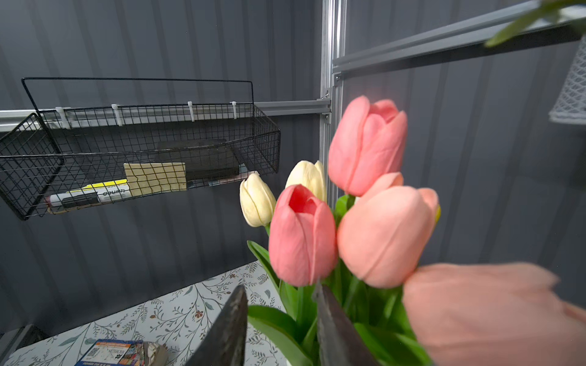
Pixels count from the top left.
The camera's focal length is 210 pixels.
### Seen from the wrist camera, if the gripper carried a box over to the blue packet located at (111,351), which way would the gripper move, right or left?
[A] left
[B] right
[A] left

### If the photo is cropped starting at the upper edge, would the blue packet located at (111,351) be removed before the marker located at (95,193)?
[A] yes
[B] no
[B] no

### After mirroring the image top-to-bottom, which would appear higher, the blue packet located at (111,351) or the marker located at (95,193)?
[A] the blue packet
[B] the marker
[A] the blue packet

